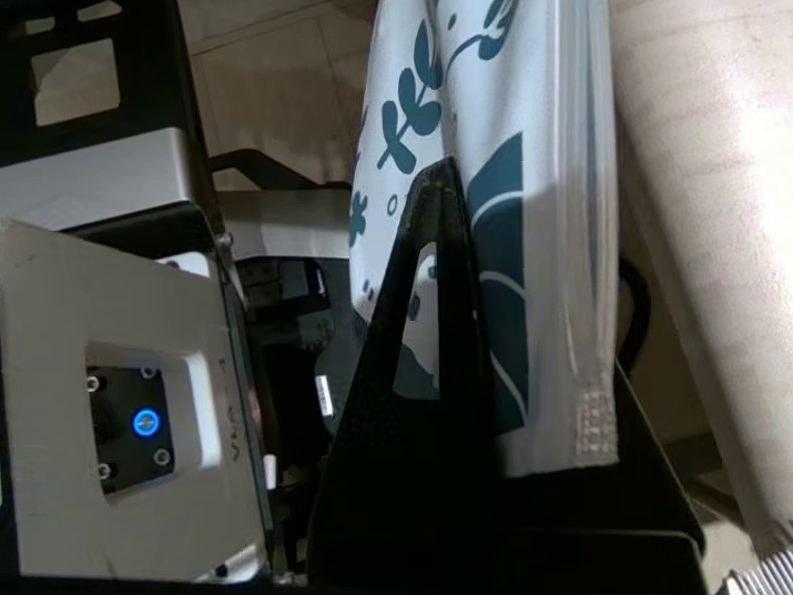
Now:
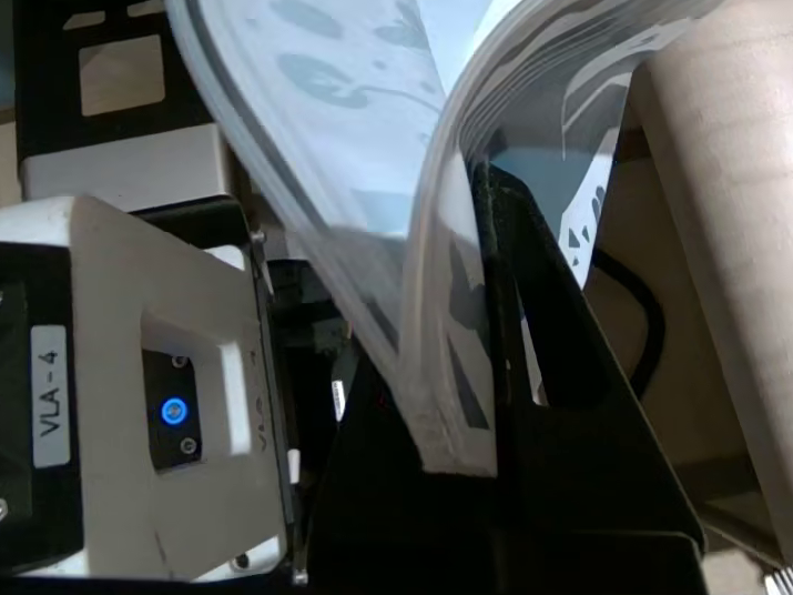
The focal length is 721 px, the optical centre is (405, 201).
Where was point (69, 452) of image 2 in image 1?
[1, 494]
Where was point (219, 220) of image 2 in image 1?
[181, 225]
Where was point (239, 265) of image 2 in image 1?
[202, 272]
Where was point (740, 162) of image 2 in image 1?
[692, 153]
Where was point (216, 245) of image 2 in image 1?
[177, 253]
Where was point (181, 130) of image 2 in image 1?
[138, 136]
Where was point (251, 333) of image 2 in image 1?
[218, 340]
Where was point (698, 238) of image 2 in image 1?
[655, 230]
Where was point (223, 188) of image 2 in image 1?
[184, 192]
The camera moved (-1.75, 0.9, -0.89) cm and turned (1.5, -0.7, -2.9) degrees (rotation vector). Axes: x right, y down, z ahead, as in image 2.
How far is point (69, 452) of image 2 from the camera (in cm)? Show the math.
Match in image 1: (1, 494)
Lens distortion: small
Corrected for the turn = (1, 494) rotated by (-1.5, 0.7, 2.9) degrees = (-7, 493)
Disparity in x = -7 - 69 = -76 px
Pixels from centre = -7 - 405 = -412 px
Depth = (focal length * move right - pixels from centre * move ahead) / disparity = (721 * (-1.75) - (-412) * (-0.89)) / (-76) = (-1261.75 - 366.68) / (-76) = -1628.43 / (-76) = 21.4 cm
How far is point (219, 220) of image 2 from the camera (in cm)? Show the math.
Match in image 1: (181, 225)
Lens distortion: small
Corrected for the turn = (181, 225) rotated by (-1.5, 0.7, 2.9) degrees = (189, 233)
Disparity in x = 189 - 219 = -30 px
Pixels from centre = 189 - 405 = -216 px
Depth = (focal length * move right - pixels from centre * move ahead) / disparity = (721 * (-1.75) - (-216) * (-0.89)) / (-30) = (-1261.75 - 192.24) / (-30) = -1453.99 / (-30) = 48.5 cm
